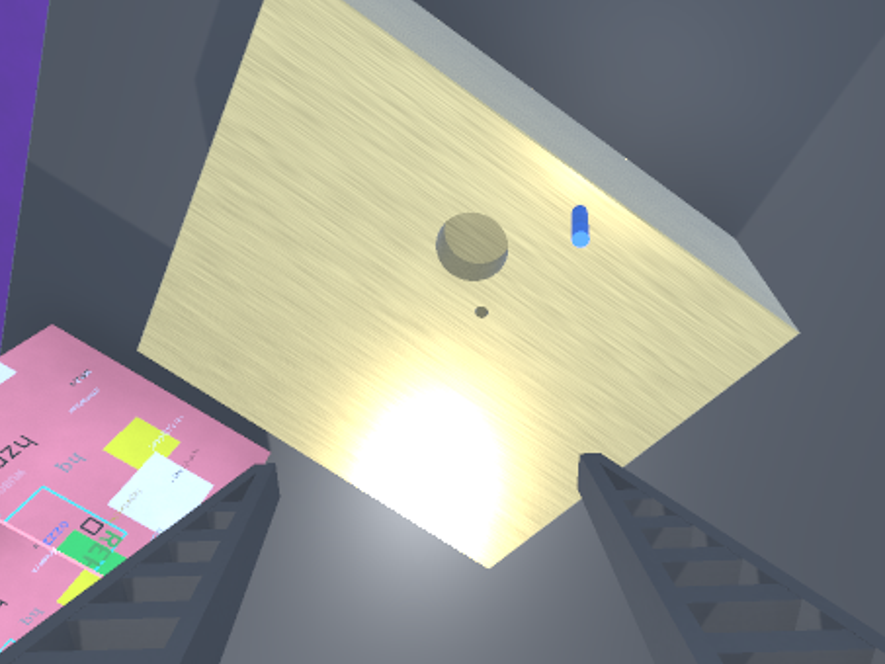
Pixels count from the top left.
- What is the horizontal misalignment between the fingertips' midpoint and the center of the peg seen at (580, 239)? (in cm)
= 4.3
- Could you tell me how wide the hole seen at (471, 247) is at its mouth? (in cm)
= 2.1
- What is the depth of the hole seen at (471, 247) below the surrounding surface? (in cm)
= 1.3
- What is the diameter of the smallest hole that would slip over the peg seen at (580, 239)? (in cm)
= 0.4
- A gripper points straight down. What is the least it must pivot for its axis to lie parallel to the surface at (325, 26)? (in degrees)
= 90
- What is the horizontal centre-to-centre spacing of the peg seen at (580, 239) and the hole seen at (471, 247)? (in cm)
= 3.1
